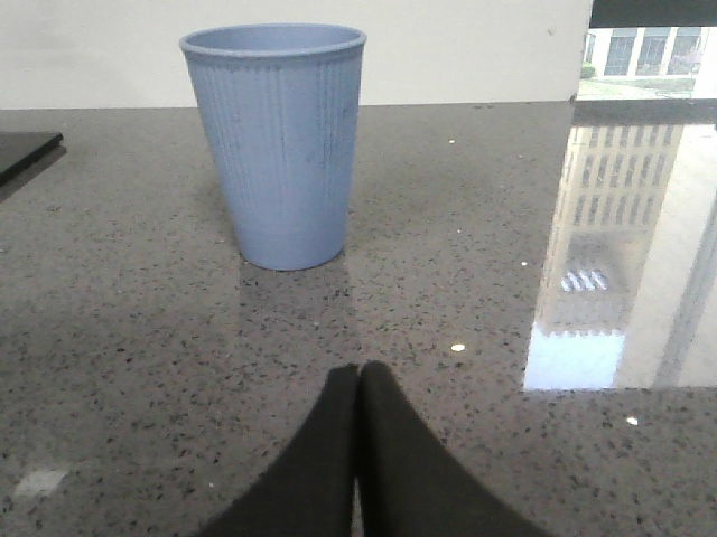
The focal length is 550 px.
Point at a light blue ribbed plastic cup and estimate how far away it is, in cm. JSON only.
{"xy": [278, 139], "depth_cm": 23.2}
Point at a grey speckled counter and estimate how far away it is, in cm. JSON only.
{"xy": [471, 314], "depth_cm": 24.4}
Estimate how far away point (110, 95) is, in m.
0.55
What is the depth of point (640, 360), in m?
0.22
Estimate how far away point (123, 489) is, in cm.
16.8
